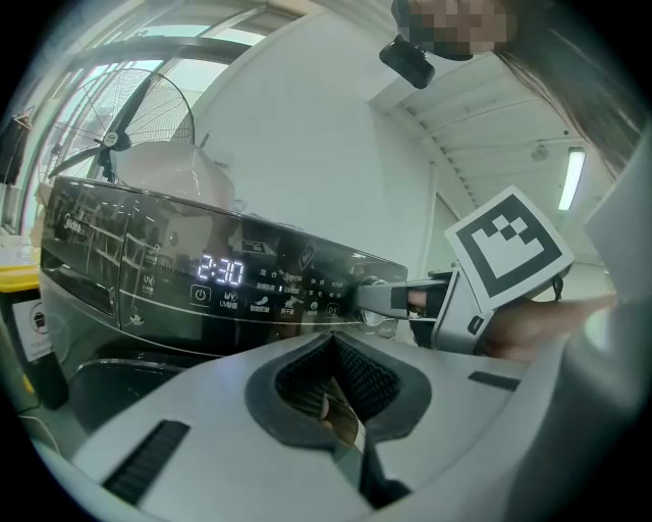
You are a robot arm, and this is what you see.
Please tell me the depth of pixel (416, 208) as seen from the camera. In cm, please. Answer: 152.3
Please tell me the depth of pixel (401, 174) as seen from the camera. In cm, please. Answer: 134.7
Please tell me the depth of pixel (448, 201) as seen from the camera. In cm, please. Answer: 221.3
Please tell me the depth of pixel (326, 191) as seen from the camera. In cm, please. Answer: 98.3
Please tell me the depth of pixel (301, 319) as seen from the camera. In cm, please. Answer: 15.5
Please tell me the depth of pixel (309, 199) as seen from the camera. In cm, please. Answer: 93.5
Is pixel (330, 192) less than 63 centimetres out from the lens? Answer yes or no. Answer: No.
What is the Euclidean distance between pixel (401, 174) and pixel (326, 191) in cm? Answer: 92.3
